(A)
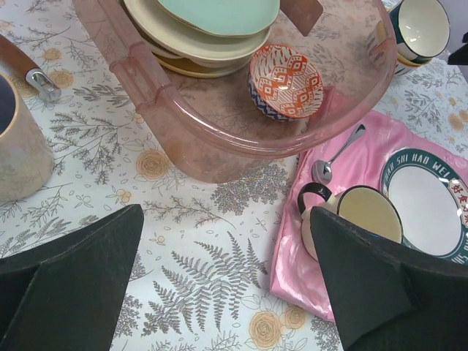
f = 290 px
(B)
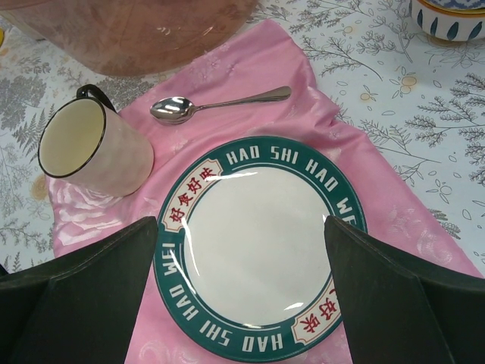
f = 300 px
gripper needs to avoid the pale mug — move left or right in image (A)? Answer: Left
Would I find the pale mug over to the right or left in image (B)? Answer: Left
